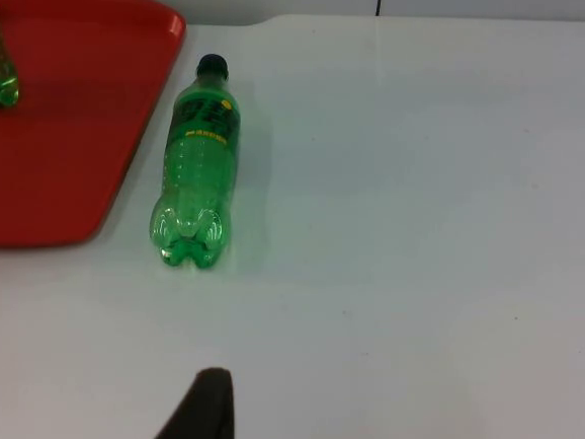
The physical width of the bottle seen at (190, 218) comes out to 60 mm.
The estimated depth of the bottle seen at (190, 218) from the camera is 462 mm.
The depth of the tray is 556 mm.
